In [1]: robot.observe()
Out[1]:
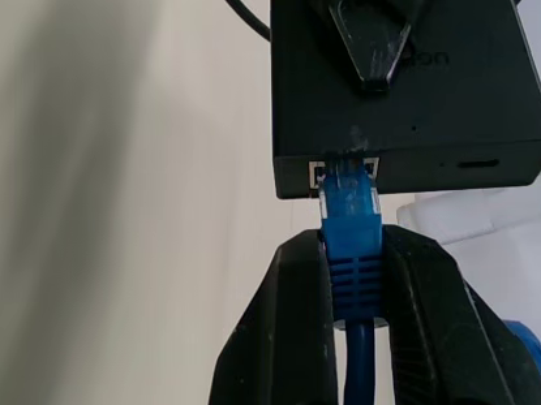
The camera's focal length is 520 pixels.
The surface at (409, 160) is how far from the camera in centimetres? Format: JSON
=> {"estimate_cm": 10.0}
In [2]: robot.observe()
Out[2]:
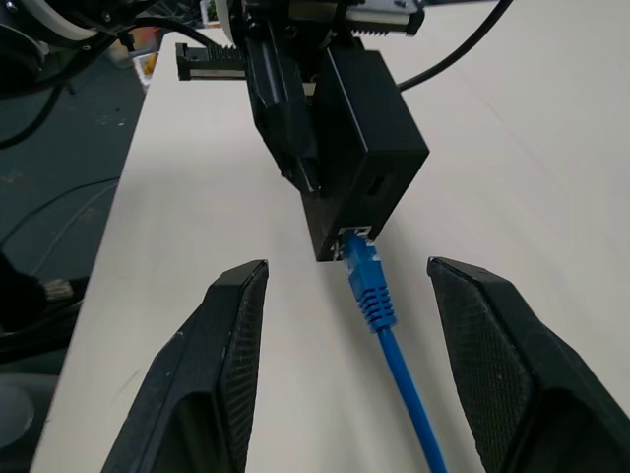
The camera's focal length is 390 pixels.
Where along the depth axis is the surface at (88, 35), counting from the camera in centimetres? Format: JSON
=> {"estimate_cm": 23.3}
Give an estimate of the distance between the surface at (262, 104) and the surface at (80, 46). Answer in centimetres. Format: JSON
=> {"estimate_cm": 18.5}
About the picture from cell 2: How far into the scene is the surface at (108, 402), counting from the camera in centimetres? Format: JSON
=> {"estimate_cm": 21.8}
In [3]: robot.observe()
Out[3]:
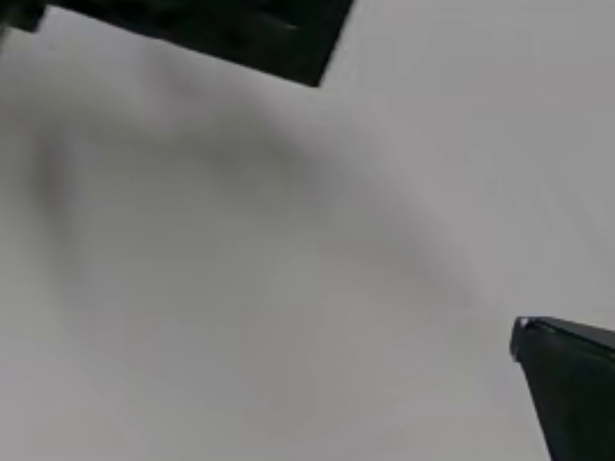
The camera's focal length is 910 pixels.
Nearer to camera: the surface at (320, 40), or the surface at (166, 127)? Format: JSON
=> {"estimate": "surface at (320, 40)"}
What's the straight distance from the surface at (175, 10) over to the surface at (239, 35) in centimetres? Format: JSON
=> {"estimate_cm": 1.9}
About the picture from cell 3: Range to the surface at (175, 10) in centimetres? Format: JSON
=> {"estimate_cm": 24.2}
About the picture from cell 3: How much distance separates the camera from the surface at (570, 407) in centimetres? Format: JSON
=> {"estimate_cm": 9.7}
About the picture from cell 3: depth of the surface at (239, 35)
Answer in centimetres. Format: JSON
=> {"estimate_cm": 25.0}
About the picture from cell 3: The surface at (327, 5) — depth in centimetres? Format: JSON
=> {"estimate_cm": 24.9}
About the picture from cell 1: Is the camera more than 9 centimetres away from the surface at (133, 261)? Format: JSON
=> {"estimate": true}
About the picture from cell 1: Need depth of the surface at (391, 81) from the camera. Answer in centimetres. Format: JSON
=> {"estimate_cm": 10.1}
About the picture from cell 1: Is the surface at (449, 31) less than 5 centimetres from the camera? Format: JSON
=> {"estimate": false}
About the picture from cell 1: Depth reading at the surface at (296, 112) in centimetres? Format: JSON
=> {"estimate_cm": 10.1}
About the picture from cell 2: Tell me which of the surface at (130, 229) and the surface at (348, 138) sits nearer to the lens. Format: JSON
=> {"estimate": "surface at (348, 138)"}
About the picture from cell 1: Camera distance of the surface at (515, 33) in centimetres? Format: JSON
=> {"estimate_cm": 10.3}
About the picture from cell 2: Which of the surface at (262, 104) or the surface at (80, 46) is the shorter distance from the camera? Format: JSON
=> {"estimate": "surface at (262, 104)"}
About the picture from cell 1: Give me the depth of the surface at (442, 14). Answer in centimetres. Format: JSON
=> {"estimate_cm": 10.7}
